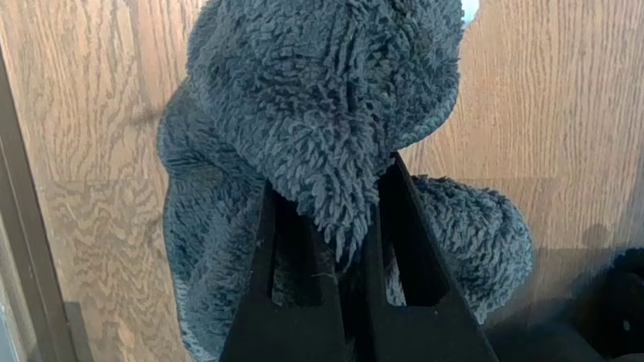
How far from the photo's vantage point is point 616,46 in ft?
1.590

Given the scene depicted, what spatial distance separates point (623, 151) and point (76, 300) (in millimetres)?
593

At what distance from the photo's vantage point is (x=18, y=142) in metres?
0.499

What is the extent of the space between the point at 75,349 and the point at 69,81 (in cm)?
33.8

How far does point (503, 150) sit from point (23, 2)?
455 mm

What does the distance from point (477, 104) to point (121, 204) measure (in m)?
0.361

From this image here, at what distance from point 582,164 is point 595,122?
0.141ft

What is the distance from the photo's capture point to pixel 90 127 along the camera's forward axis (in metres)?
0.502

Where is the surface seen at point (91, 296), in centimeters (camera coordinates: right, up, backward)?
(-25.9, -13.1, -59.6)

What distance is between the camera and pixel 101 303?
600 mm

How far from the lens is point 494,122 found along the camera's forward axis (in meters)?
0.513

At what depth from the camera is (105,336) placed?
0.624 metres

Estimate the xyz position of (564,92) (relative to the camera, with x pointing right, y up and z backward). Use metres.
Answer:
(0.220, 0.081, -0.502)

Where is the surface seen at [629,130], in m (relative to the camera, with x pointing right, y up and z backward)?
(0.287, 0.048, -0.521)

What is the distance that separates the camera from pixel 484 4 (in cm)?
46.4

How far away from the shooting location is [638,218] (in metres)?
0.564

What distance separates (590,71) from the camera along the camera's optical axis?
0.494 meters

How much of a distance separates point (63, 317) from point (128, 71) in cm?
30.8
